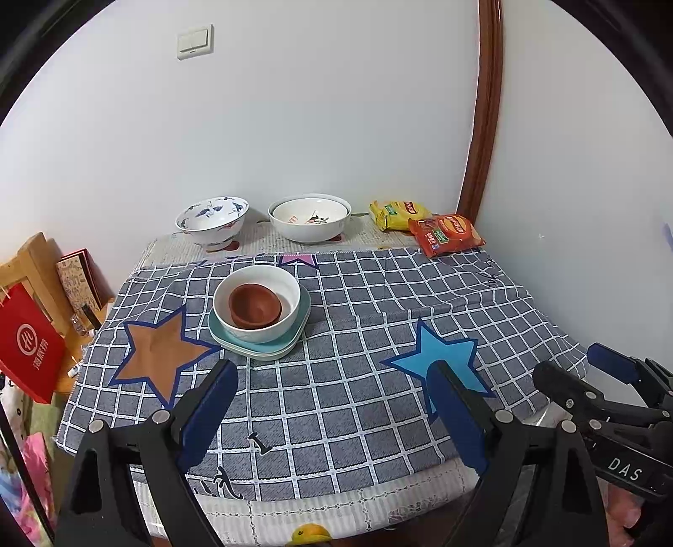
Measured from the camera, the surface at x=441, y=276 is 50.7 cm away.
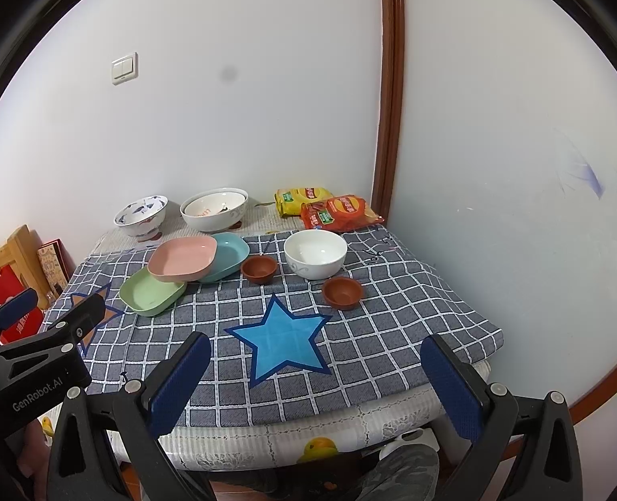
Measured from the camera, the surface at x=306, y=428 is 25.0 cm away.
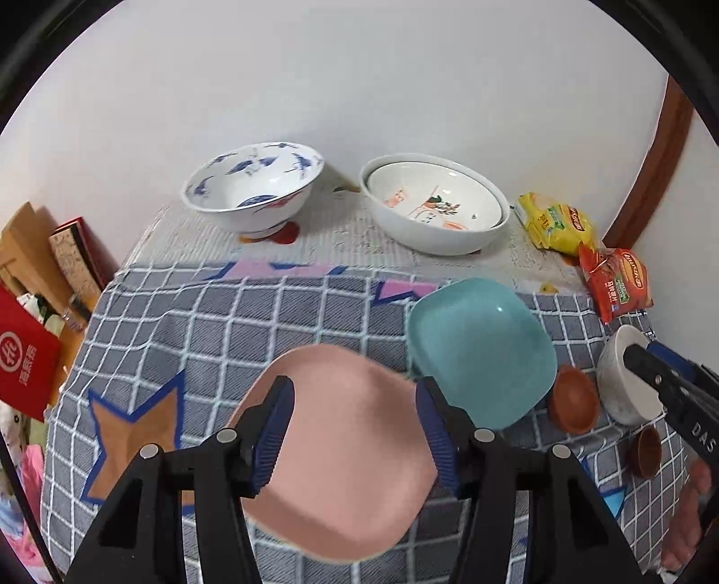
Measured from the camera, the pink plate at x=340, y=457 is 18.9 cm away.
